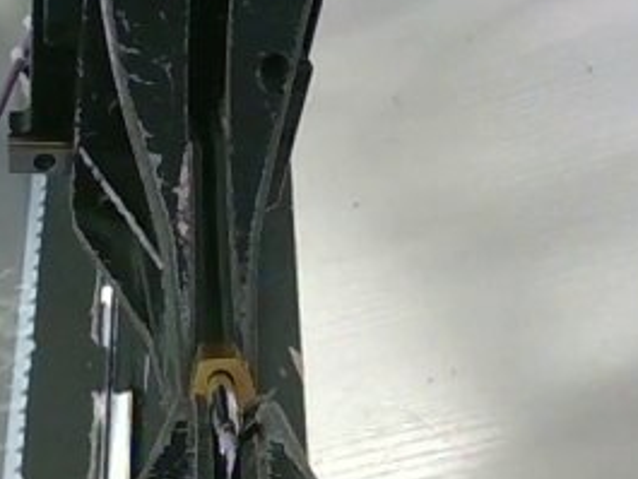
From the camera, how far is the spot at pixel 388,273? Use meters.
That's 0.427 meters.

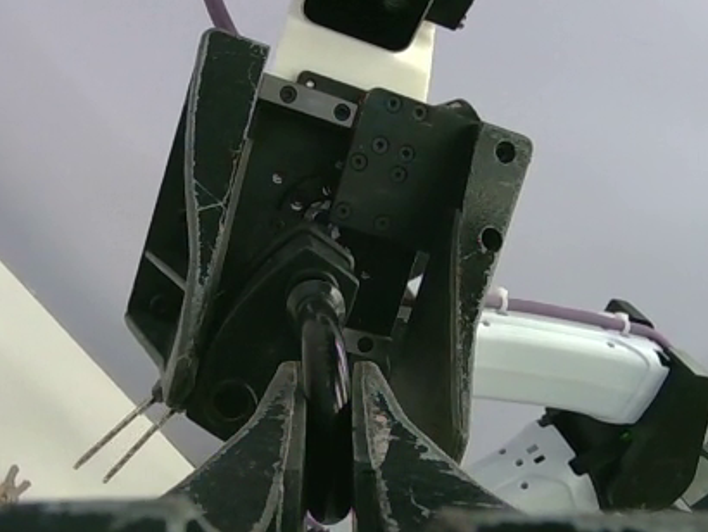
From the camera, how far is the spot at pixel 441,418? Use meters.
That's 0.189 meters.

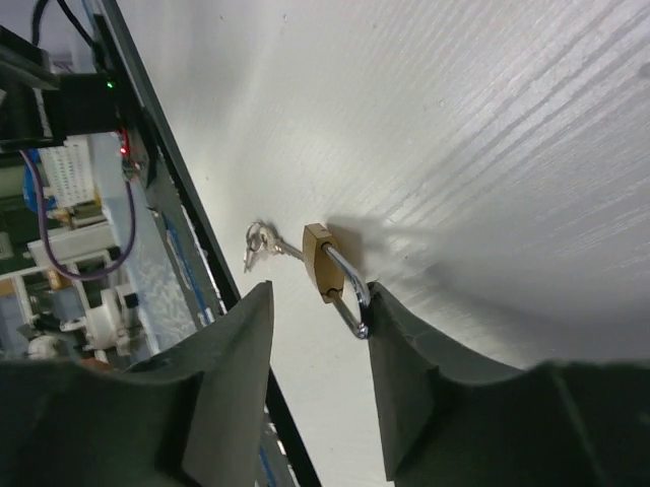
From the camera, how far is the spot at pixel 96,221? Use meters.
That's 3.807 meters.

